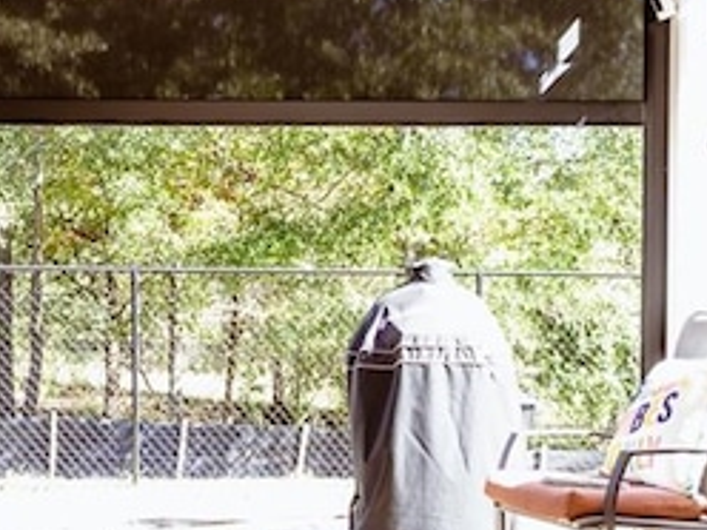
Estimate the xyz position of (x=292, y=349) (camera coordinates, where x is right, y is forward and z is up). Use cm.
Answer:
(-38, 883, -52)

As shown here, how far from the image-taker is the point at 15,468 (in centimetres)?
830

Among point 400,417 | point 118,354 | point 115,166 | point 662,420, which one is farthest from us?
point 115,166

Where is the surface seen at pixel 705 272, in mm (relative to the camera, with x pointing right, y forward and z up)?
(1245, 5236, -32)

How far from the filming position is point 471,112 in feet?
16.9

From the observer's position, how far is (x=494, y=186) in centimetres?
1056

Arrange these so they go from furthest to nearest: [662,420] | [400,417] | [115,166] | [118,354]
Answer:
[115,166] → [118,354] → [400,417] → [662,420]

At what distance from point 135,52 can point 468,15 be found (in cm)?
118

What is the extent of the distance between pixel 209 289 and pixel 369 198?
2.28 m

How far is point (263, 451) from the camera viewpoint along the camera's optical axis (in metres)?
8.77

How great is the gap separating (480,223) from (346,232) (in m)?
0.97

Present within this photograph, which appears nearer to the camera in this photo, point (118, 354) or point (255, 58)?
point (255, 58)

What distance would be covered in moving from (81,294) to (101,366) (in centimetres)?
46

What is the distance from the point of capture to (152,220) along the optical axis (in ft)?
34.4

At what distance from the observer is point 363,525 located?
5.43m

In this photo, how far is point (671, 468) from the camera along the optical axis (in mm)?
4251

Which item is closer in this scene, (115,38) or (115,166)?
(115,38)

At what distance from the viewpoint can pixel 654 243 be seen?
17.4 ft

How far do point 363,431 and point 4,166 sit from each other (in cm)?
568

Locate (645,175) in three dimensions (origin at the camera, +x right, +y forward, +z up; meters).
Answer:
(1.05, 5.32, 0.32)

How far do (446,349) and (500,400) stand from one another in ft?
0.94

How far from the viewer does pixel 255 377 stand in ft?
28.7

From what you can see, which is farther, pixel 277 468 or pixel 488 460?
pixel 277 468
